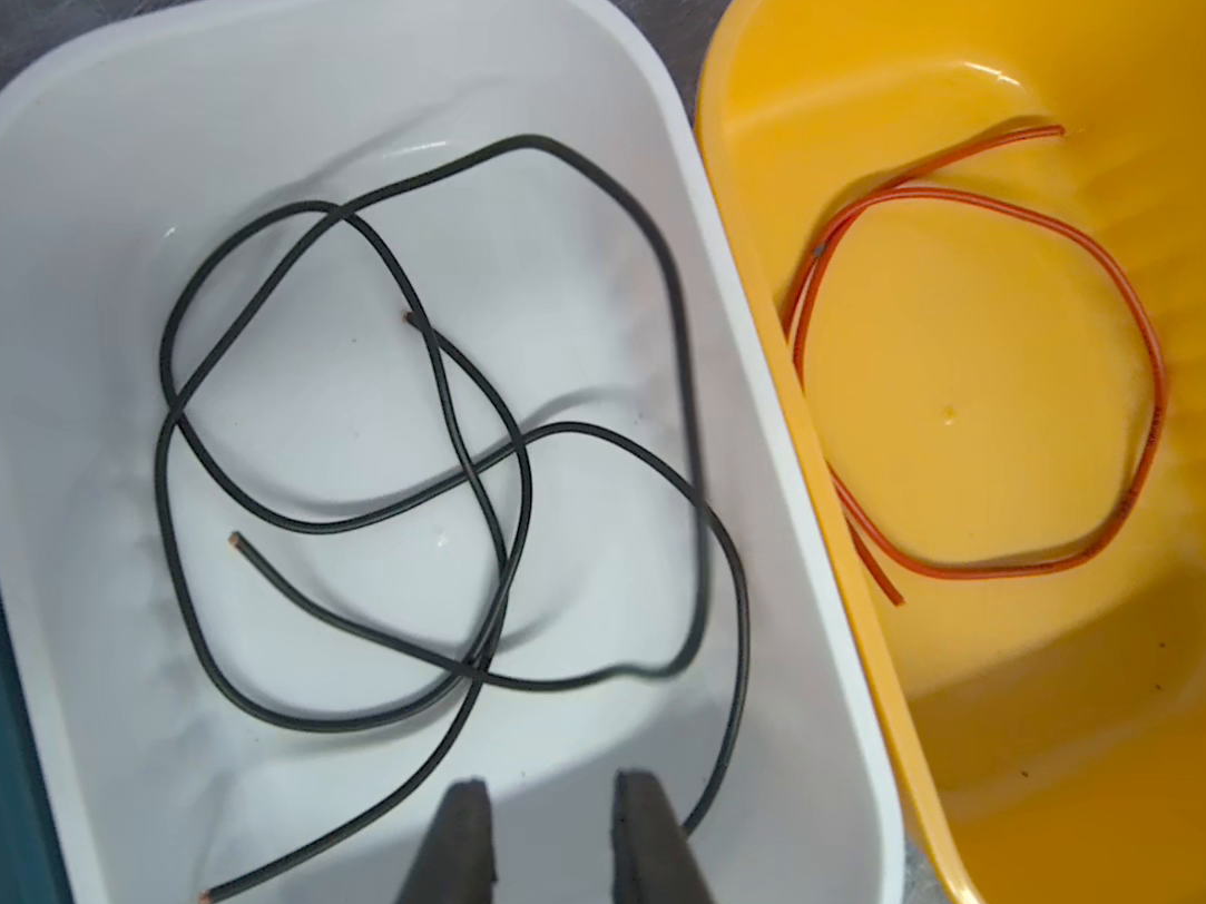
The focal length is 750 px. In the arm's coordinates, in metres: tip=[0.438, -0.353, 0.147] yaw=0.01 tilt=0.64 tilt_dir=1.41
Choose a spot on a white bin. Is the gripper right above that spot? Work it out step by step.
White bin: at (321, 86)
Going straight down, the gripper lands at: (477, 665)
Error right in the picture ≈ -0.044 m
Error up in the picture ≈ 0.139 m
Picture right, in the arm's axes = (cos(yaw), sin(yaw)) = (cos(0.01), sin(0.01)) = (1.000, 0.010)
Picture up, in the arm's axes = (-sin(yaw), cos(yaw)) = (-0.010, 1.000)
Move = error right × picture right + error up × picture up = -0.044 × (1.000, 0.010) + 0.139 × (-0.010, 1.000) = (-0.045, 0.139) m
Goal = tip + move = (0.438, -0.353) + (-0.045, 0.139) = (0.393, -0.214) m
Distance to move = √((-0.045)² + 0.139²) = 0.146 m
Lined up (within 0.02 m)? 0.146 ≥ 0.02, so no
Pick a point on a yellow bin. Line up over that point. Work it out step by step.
Yellow bin: at (1197, 730)
Going straight down, the gripper lands at: (477, 665)
Error right in the picture ≈ 0.218 m
Error up in the picture ≈ -0.022 m
Picture right, in the arm's axes = (cos(yaw), sin(yaw)) = (cos(0.01), sin(0.01)) = (1.000, 0.010)
Picture up, in the arm's axes = (-sin(yaw), cos(yaw)) = (-0.010, 1.000)
Move = error right × picture right + error up × picture up = 0.218 × (1.000, 0.010) + (-0.022) × (-0.010, 1.000) = (0.218, -0.020) m
Goal = tip + move = (0.438, -0.353) + (0.218, -0.020) = (0.656, -0.373) m
Distance to move = √(0.218² + (-0.020)²) = 0.219 m
Lined up already (within 0.02 m)? 0.219 ≥ 0.02, so no
